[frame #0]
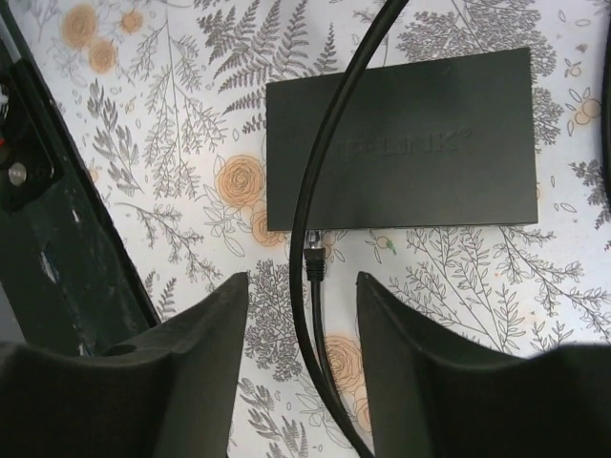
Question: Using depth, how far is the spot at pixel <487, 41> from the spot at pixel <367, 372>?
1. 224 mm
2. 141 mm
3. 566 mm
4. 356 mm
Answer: 1.

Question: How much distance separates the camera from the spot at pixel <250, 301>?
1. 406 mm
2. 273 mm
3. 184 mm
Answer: 2.

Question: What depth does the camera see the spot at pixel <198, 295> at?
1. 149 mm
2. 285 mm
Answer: 2.

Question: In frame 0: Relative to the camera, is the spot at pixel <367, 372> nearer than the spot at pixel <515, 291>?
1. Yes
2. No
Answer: 1.

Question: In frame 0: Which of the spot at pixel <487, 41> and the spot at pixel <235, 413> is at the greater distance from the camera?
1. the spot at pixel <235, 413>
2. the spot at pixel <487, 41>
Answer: 1.

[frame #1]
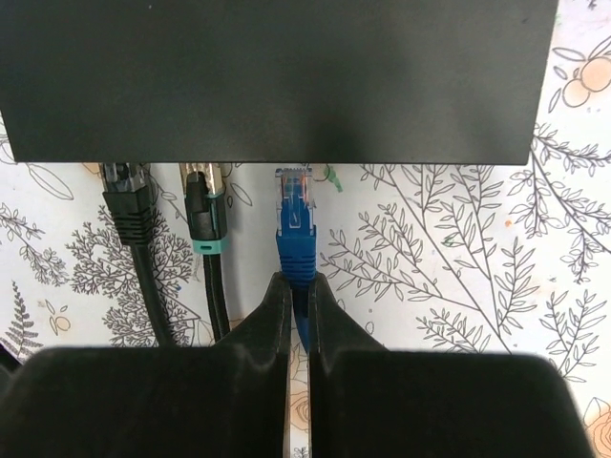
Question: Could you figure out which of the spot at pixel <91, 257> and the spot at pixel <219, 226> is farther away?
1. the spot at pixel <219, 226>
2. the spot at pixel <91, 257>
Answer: 2.

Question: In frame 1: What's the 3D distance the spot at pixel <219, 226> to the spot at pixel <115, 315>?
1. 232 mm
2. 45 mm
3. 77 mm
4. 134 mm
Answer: 3.

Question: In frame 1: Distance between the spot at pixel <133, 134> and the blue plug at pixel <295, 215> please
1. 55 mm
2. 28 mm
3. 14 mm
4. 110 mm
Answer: 1.

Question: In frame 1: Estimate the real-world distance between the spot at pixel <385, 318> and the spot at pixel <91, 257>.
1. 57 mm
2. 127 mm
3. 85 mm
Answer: 2.

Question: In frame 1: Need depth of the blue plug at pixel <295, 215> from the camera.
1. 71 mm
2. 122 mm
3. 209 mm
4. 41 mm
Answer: 2.

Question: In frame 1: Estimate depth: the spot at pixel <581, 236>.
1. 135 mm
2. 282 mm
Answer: 1.

